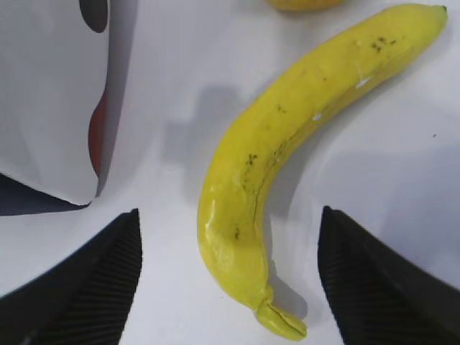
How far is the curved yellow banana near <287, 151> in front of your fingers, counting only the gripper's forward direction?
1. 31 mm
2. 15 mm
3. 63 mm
3

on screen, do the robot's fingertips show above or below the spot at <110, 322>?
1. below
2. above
2

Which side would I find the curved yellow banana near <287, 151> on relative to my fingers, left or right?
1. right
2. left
1

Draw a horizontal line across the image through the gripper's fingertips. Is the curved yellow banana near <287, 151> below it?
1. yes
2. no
2

